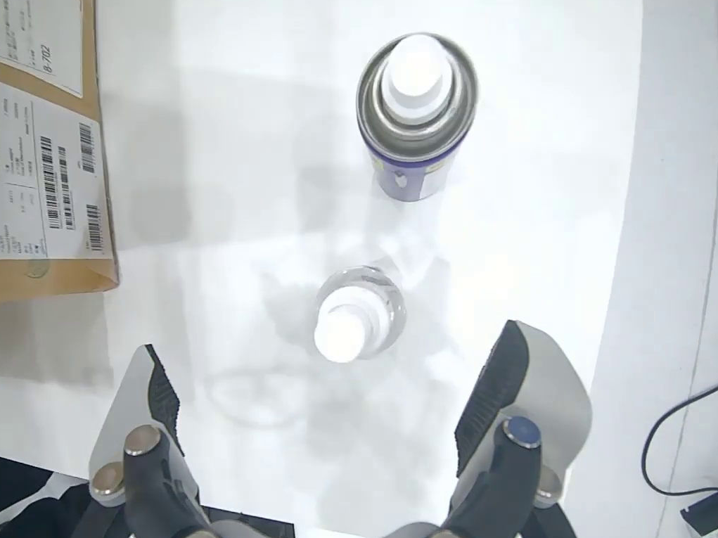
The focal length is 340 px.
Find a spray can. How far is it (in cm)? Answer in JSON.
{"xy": [417, 90], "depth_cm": 10.6}
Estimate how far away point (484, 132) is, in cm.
20.0
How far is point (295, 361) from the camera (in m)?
0.251
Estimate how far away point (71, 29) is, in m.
0.203
